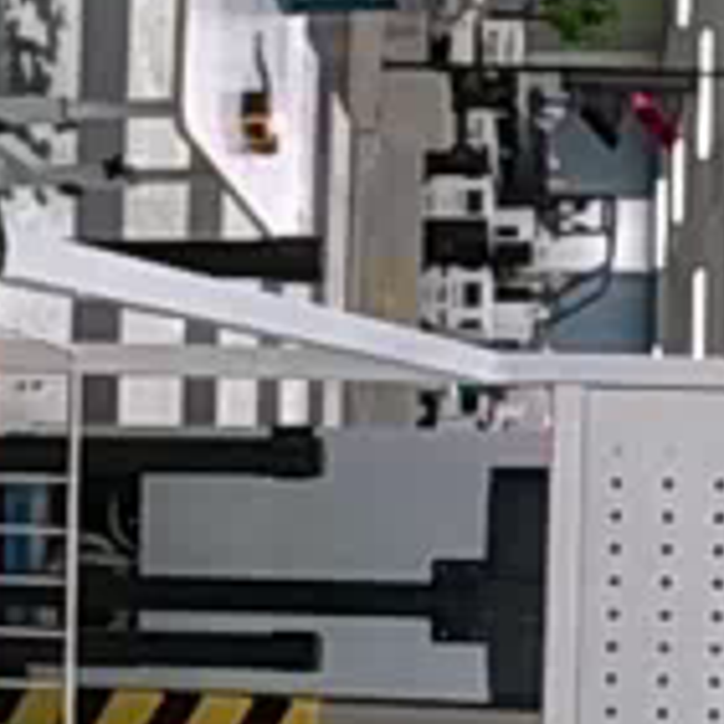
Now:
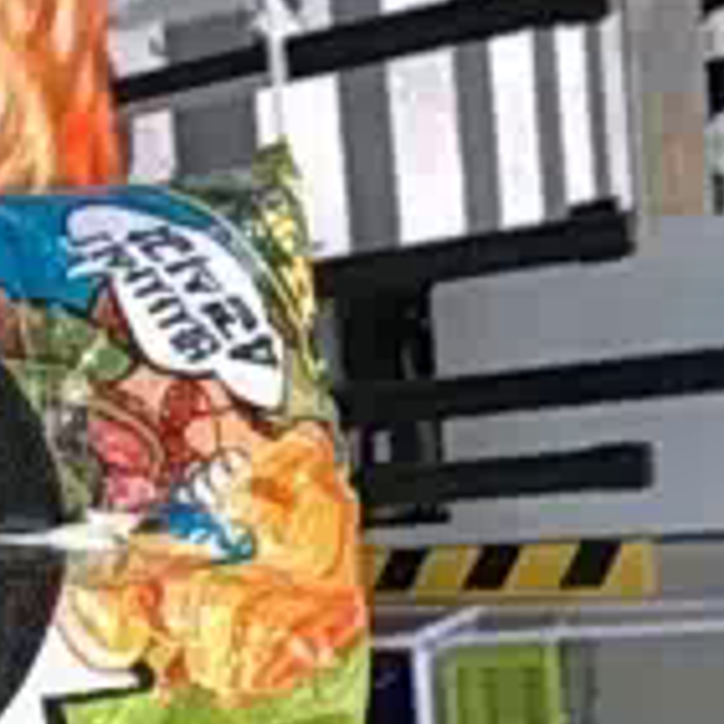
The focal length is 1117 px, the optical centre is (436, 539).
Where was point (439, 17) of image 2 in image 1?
[176, 251]
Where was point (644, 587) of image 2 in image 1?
out of view
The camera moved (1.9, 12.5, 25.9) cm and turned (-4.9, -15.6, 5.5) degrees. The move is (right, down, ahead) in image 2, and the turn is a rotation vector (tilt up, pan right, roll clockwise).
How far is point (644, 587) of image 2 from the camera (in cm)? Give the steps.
Match in image 1: out of view, so can't triangulate
Depth by eye ≈ 196.4 cm
